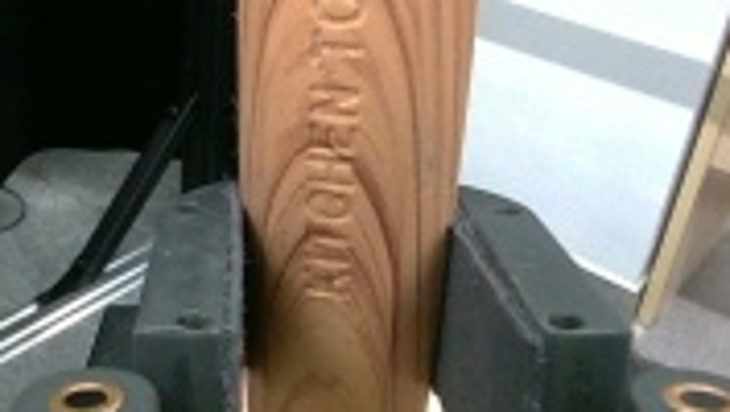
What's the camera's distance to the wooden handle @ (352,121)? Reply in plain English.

The depth is 0.09 metres.

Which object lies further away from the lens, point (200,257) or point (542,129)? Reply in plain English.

Point (542,129) sits farther back.

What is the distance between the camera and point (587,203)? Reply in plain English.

Roughly 1.54 metres from the viewpoint.

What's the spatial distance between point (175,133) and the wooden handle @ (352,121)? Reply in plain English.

That's roughly 1.48 metres.

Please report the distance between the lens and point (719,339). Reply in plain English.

About 1.57 metres.

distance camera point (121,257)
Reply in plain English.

Around 1.61 metres.

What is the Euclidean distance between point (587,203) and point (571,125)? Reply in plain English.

My estimate is 0.14 metres.

